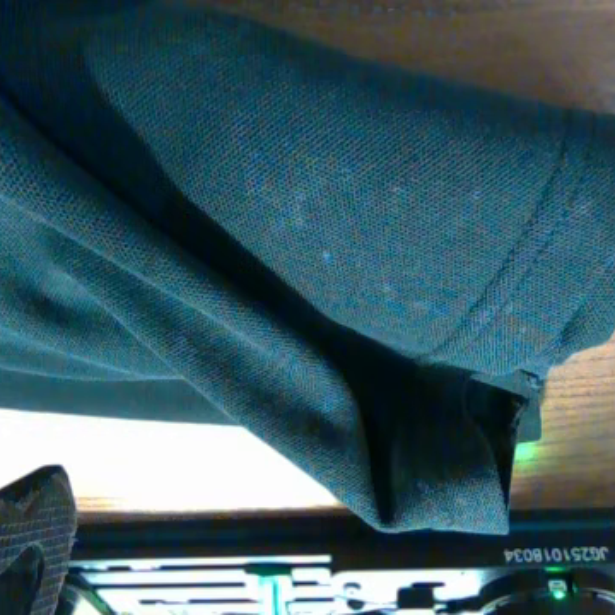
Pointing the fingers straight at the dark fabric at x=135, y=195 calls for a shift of 4.6 cm left and 4.2 cm up.
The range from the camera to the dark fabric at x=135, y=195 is 12.2 cm.
